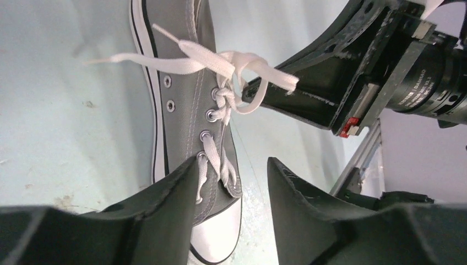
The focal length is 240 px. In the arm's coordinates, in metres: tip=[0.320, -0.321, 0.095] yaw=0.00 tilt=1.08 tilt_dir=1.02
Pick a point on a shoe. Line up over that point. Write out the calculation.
Shoe: at (190, 83)
Where the gripper would land: (162, 150)
Gap right in the image: about -0.008 m (measured parallel to the ground, though from here the point appears right of the landing spot)
Gap up in the image: about 0.052 m
Image right, in the arm's axes = (cos(yaw), sin(yaw)) = (cos(0.00), sin(0.00)) = (1.000, 0.000)
Image up, in the arm's axes = (-sin(yaw), cos(yaw)) = (0.000, 1.000)
Move = gap right * image right + gap up * image up = -0.008 * (1.000, 0.000) + 0.052 * (0.000, 1.000) = (-0.008, 0.052) m
Goal = tip + move = (0.320, -0.321) + (-0.008, 0.052) = (0.312, -0.269) m
Distance to move = sqrt((-0.008)^2 + 0.052^2) = 0.053 m
Already lined up (within 0.02 m)? 0.053 >= 0.02, so no
